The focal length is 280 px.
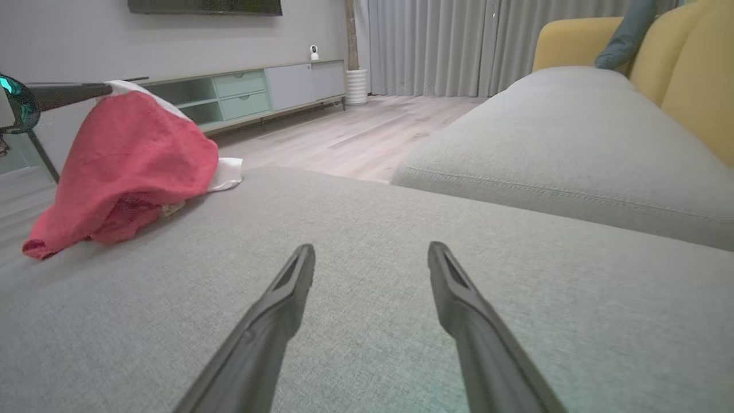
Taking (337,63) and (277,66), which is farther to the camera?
(337,63)

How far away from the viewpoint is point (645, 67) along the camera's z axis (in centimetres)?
125.0

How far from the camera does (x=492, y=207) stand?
0.303 m

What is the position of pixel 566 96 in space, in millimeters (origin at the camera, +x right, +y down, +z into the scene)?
(617, -415, 857)

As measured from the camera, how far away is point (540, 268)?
200mm

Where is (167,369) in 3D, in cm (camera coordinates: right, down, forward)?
(-11.5, 8.0, 15.8)

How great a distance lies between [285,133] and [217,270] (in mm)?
2335

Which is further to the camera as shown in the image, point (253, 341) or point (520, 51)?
point (520, 51)

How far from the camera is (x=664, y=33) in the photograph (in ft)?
3.664

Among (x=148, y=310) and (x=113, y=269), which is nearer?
(x=148, y=310)

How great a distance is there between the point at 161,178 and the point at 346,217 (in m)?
0.219

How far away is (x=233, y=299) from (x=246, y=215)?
0.137 meters

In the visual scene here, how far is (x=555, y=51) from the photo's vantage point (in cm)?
204.7

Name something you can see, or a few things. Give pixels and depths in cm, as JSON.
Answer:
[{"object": "low cabinet", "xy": [258, 94], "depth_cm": 220.1}, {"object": "garment", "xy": [126, 166], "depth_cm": 28.4}]

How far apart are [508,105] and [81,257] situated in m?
0.969

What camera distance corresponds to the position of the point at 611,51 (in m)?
1.609

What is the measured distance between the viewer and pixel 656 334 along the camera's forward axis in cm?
14.5

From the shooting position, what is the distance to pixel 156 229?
0.308 m
